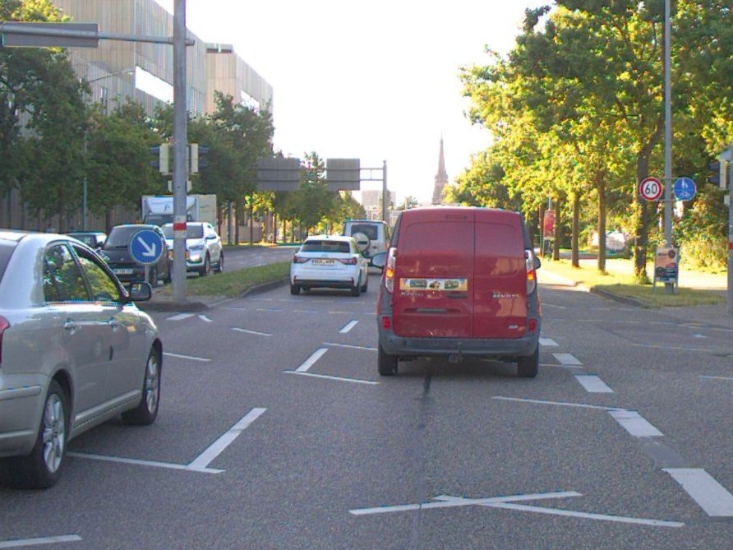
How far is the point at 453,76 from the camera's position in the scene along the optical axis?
48340 mm

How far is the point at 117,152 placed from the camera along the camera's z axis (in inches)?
3095

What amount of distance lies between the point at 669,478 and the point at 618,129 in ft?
116

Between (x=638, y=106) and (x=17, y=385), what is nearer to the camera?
(x=17, y=385)

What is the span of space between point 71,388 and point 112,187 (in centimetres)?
7193

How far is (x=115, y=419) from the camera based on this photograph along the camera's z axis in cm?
1009

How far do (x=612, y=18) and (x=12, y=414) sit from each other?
113ft

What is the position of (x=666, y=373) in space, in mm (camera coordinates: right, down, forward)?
(3315, 1042, 14540)

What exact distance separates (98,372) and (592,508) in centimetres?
332

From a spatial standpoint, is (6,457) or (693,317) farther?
(693,317)

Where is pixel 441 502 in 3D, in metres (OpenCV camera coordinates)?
(0.42, 1.20, 7.41)

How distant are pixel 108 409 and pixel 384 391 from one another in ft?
13.9

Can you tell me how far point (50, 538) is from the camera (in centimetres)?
669

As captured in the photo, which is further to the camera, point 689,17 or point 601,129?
point 601,129

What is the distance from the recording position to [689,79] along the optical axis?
1502 inches

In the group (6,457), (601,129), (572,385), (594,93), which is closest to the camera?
(6,457)

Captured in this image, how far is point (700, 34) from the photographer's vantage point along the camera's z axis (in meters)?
36.1

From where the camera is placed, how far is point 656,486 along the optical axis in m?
7.89

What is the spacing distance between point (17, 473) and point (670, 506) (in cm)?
353

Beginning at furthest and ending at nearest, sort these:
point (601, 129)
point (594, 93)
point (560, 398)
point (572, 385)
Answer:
1. point (601, 129)
2. point (594, 93)
3. point (572, 385)
4. point (560, 398)

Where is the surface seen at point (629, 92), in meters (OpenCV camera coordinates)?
(7.69, -5.07, 38.18)

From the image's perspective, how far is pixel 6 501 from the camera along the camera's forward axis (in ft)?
23.8

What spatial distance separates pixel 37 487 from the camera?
7.55 meters
